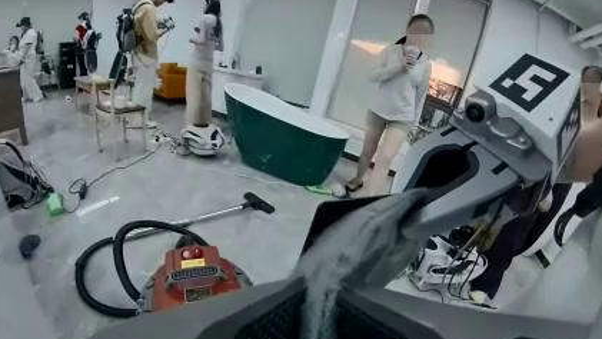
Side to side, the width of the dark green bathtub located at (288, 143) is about 1.0m.
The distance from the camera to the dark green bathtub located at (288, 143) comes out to 1.8m.
